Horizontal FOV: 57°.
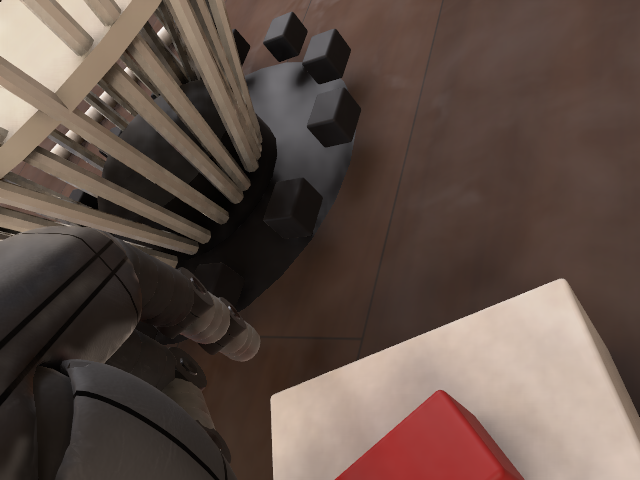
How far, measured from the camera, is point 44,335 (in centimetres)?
7.7

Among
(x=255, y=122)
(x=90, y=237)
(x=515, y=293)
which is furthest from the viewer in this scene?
(x=255, y=122)

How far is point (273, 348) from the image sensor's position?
13.10 inches

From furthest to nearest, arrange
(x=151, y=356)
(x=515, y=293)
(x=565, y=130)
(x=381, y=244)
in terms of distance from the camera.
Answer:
(x=381, y=244)
(x=565, y=130)
(x=515, y=293)
(x=151, y=356)

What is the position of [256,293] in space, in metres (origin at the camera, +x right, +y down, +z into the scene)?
(-0.039, 0.033, 0.364)

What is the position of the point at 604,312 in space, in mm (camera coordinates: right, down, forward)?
(115, 29, 239)

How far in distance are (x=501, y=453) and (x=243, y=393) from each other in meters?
0.188

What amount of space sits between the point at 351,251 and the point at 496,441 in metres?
0.173

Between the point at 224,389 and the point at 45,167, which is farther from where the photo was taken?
the point at 224,389

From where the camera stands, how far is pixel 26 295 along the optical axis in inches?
3.12

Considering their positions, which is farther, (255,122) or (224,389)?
(255,122)

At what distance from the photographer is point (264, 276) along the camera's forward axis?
36.6 cm

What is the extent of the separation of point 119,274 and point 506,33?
0.324 metres

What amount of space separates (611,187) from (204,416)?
214 millimetres

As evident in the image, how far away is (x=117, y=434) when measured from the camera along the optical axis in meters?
0.071

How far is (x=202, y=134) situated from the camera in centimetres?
33.0

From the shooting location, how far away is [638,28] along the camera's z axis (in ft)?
1.002

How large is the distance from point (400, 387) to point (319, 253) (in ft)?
0.512

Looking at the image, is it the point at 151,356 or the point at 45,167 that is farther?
the point at 45,167

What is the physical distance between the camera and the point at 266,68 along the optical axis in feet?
1.671

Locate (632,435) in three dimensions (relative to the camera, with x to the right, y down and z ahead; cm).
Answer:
(8.3, 5.2, 15.8)

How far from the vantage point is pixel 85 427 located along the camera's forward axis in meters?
0.070

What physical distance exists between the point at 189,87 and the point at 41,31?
4.68 inches
